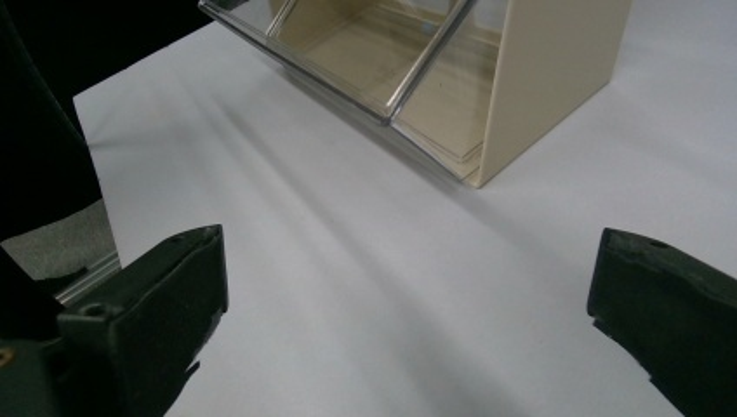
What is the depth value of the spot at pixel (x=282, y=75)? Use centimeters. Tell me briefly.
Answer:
The depth of the spot at pixel (x=282, y=75) is 37.3cm.
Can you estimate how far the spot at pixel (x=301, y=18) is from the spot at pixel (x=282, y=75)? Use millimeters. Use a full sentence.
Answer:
The actual distance between the spot at pixel (x=282, y=75) and the spot at pixel (x=301, y=18) is close to 61mm.
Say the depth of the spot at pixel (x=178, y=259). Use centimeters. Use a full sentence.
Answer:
Measured from the camera, the spot at pixel (x=178, y=259) is 6.6cm away.
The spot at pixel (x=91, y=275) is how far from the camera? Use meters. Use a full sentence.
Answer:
The range from the camera to the spot at pixel (x=91, y=275) is 1.265m.
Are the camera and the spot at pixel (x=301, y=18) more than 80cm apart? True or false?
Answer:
False
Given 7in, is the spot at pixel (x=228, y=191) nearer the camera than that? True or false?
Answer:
False
